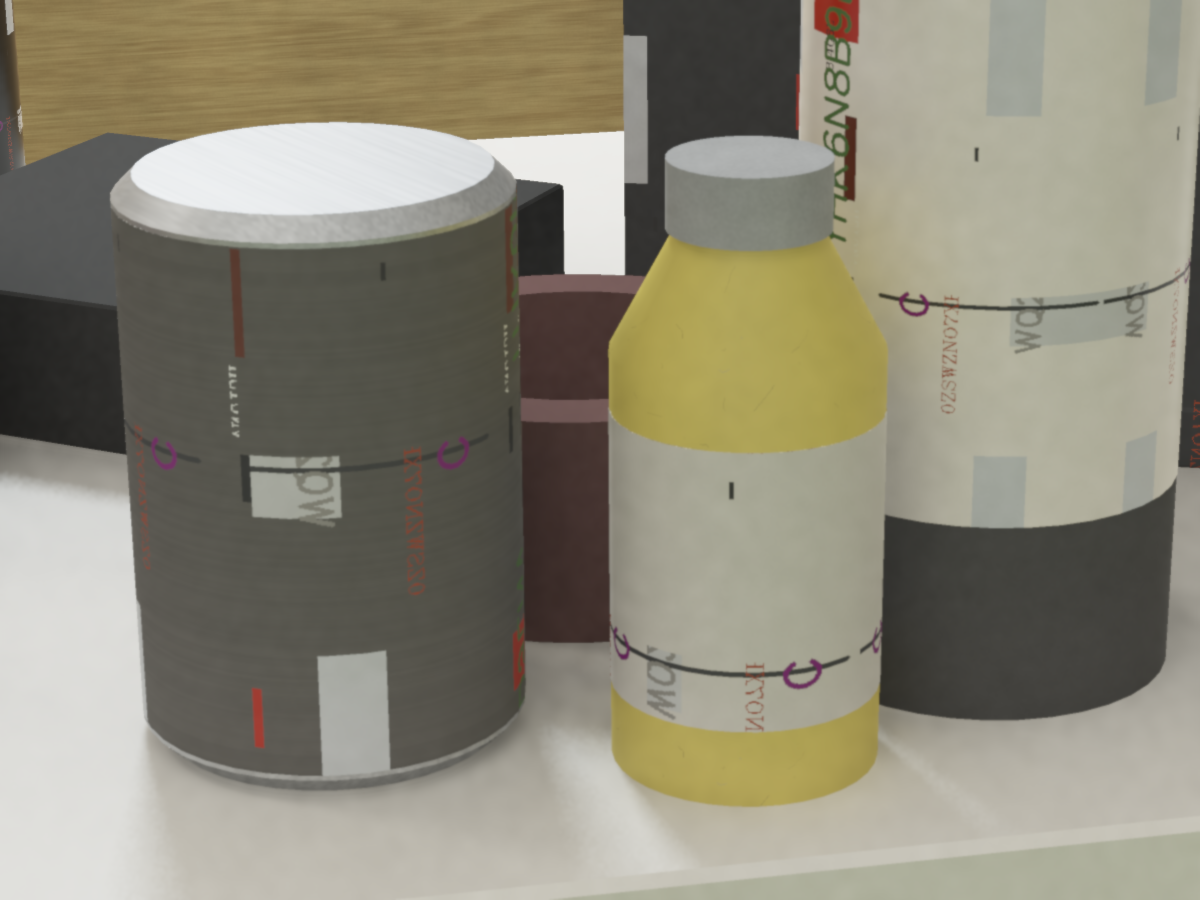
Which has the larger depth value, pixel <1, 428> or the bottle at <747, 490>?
pixel <1, 428>
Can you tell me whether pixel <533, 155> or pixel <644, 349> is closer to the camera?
pixel <644, 349>
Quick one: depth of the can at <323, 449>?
0.53 metres
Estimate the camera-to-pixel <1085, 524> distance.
0.58 metres
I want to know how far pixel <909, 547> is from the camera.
0.58 metres
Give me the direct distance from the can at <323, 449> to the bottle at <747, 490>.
0.07 metres
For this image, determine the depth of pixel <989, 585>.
0.58 metres
